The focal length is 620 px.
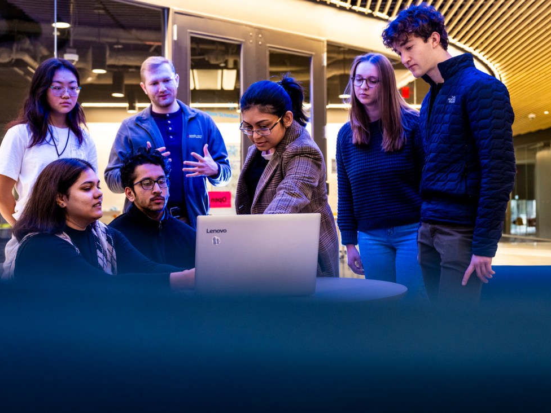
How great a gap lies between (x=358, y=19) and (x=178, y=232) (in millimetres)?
5769

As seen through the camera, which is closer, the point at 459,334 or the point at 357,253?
the point at 459,334

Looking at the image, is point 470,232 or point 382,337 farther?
point 470,232

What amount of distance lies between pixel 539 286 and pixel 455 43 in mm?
9959

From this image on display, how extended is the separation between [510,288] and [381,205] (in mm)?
2121

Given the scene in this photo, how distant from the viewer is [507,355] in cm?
49

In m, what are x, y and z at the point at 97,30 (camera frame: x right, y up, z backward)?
(-1.62, 1.60, -5.68)

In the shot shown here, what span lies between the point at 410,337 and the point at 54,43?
18.5 ft

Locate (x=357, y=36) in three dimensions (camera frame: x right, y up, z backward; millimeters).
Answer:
(1035, 2144, -7825)

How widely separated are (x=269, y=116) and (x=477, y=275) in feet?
3.01

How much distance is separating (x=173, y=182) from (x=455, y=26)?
694cm

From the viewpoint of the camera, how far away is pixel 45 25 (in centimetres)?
547

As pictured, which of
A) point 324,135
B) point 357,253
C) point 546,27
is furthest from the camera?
point 546,27

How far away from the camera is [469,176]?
1.98 meters

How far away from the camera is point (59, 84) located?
2.82 m

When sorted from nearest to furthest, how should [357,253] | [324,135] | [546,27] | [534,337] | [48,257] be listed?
[534,337]
[48,257]
[357,253]
[324,135]
[546,27]

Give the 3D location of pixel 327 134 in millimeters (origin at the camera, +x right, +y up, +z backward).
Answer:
(601, 828, -7150)

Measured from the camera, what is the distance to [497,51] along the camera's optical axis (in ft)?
33.3

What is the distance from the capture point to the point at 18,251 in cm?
189

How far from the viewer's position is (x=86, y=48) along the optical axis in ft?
18.6

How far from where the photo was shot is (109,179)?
311 centimetres

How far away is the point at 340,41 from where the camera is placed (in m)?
7.50

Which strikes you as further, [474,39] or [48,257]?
[474,39]
